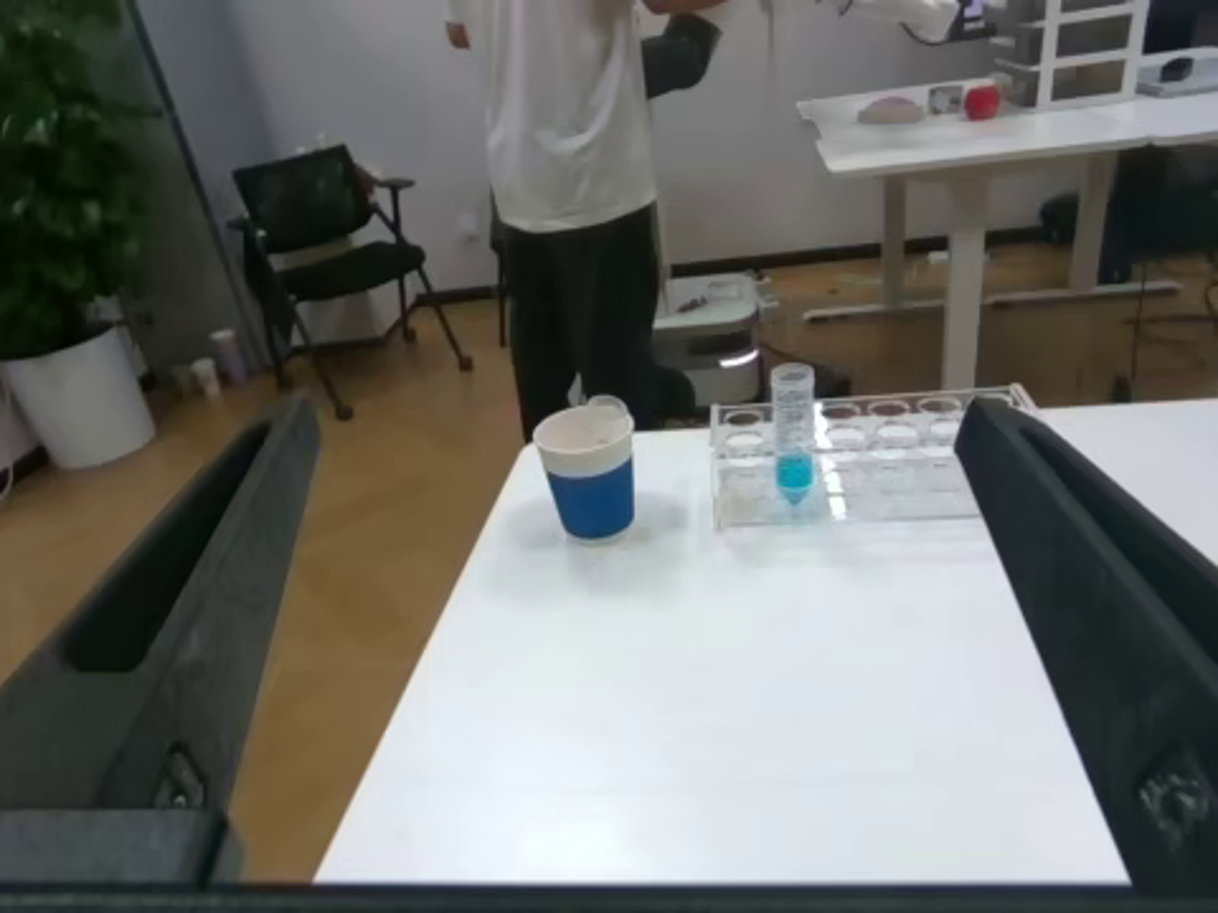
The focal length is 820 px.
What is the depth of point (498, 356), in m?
3.07
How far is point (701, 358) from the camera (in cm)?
232.7
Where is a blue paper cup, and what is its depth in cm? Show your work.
Location: (584, 434)
Edges: (577, 410), (618, 535)
Size in the image = sqrt((618 - 577)^2 + (535 - 410)^2) = 132 px
Real size ≈ 10.5 cm
Depth = focal length * real size / size in the image = 820 * 10.5 / 132 = 65.2 cm
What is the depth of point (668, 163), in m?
3.41
